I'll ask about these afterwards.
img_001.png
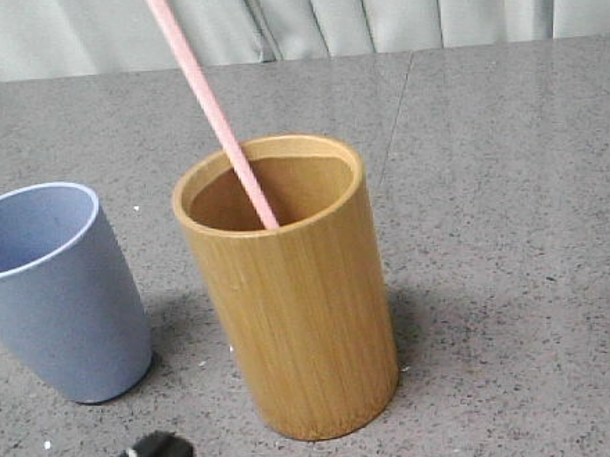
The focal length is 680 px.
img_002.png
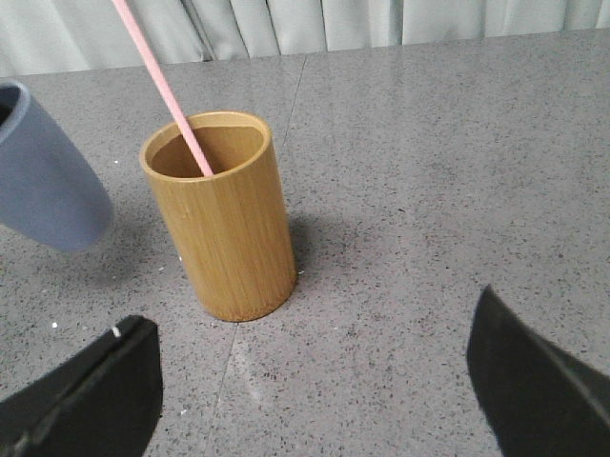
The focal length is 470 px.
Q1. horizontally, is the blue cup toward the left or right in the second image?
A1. Left

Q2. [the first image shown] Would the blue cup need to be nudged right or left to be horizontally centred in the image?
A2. Right

